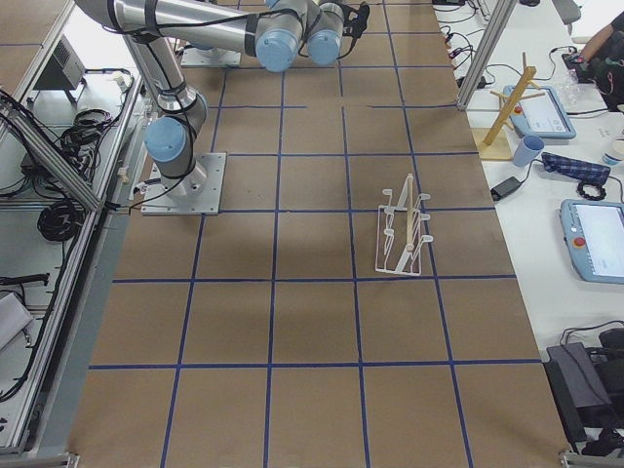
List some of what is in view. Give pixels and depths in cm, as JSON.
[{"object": "aluminium frame post", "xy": [499, 19], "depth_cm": 110.2}, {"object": "black bead bracelet", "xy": [580, 186], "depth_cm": 130.7}, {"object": "white wire cup rack", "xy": [399, 230], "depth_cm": 113.8}, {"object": "wooden mug tree stand", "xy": [494, 143], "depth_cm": 140.2}, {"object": "white paper cup", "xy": [613, 153], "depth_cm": 130.8}, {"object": "black power adapter", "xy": [508, 185], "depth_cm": 129.3}]
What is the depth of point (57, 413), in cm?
161.0
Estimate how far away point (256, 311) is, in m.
1.018
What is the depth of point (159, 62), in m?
0.943
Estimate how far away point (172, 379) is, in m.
0.930
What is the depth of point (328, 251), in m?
1.109
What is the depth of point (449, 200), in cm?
119.3
